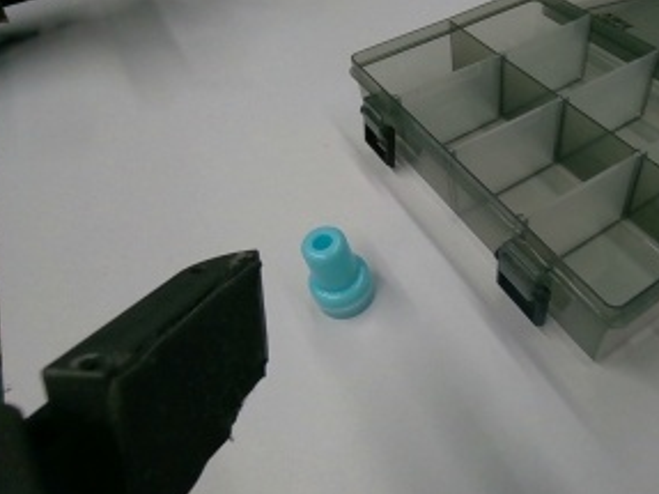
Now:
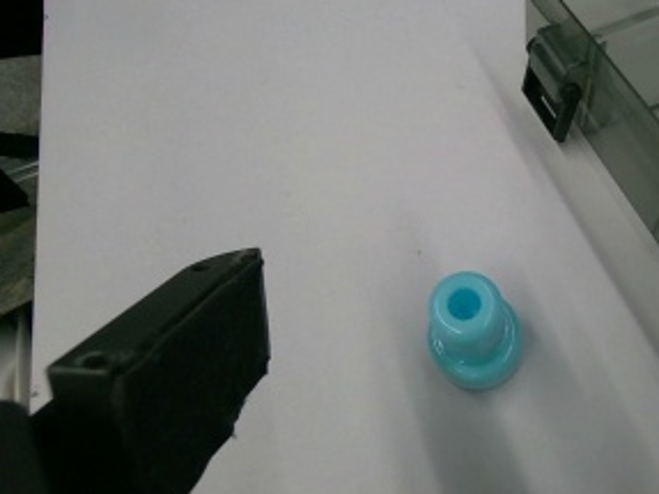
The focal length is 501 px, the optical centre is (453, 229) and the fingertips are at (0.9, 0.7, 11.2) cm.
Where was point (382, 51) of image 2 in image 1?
[267, 130]
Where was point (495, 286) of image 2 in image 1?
[343, 233]
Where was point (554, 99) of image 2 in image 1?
[380, 139]
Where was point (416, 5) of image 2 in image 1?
[291, 100]
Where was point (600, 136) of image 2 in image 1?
[418, 161]
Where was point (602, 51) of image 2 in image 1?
[399, 104]
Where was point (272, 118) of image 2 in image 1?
[189, 182]
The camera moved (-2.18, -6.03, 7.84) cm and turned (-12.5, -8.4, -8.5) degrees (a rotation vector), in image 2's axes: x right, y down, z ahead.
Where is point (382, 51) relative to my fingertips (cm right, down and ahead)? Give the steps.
Match in image 1: (267, 130)
Lens distortion: small
Without the rotation = (267, 130) rotated by (12.5, 8.4, 8.5) degrees = (361, -6)
Parallax in y = -6 - 51 = -57 px
Pixels from centre = -6 - 229 = -235 px
Depth = (focal length * move down - pixels from centre * move ahead) / parallax = (501 * (-6.03) - (-235) * 7.84) / (-57) = (-3021.03 - (-1842.4)) / (-57) = -1178.63 / (-57) = 20.7 cm
Right of the camera = (x - centre x) * depth / focal length = (382 - 453) * 20.7 / 501 = -2.9 cm
Down from the camera = (y - centre y) * depth / focal length = (51 - 229) * 20.7 / 501 = -7.4 cm
Offset = (right, down, depth) - fingertips = (-2.9, -7.4, 20.7) - (0.9, 0.7, 11.2) = (-3.8, -8.1, 9.5) cm
Would the fingertips close on that exact spot? no
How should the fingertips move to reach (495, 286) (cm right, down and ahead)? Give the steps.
Match in image 1: (343, 233)
Lens distortion: small
Without the rotation = (343, 233) rotated by (12.5, 8.4, 8.5) degrees = (425, 112)
Parallax in y = 112 - 286 = -174 px
Pixels from centre = 112 - 229 = -117 px
Depth = (focal length * move down - pixels from centre * move ahead) / parallax = (501 * (-6.03) - (-117) * 7.84) / (-174) = (-3021.03 - (-917.28)) / (-174) = -2103.75 / (-174) = 12.1 cm
Right of the camera = (x - centre x) * depth / focal length = (495 - 453) * 12.1 / 501 = 1.0 cm
Down from the camera = (y - centre y) * depth / focal length = (286 - 229) * 12.1 / 501 = 1.4 cm
Offset = (right, down, depth) - fingertips = (1.0, 1.4, 12.1) - (0.9, 0.7, 11.2) = (0.1, 0.7, 0.9) cm
Would the fingertips close on that exact spot? maybe
